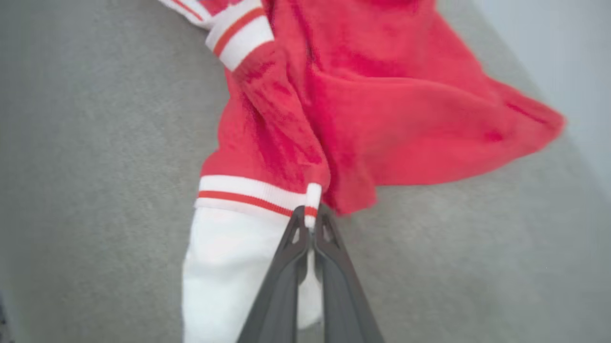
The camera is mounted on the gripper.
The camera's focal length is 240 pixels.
Prompt: Taking 10 inches as the threshold, is the point at <324, 70> beyond it from the camera? (yes/no)
Response: no

Prompt: Is the distance from the camera to the point at <385, 208> smaller than the distance from the camera to the point at <384, 86>? (yes/no)
Response: no

Prompt: So how far away from us is the point at <50, 114> in this picture? Round it.
Response: 6 inches

Prompt: Tell me the distance from the viewpoint to the point at <200, 83>. Round it.
Response: 7 inches

Prompt: Between the point at <385, 208> and the point at <50, 114>, how far is it? Round it.
Response: 10 inches

Prompt: Which one is farther, camera-wise: the point at <286, 130> or the point at <528, 287>?
Response: the point at <528, 287>

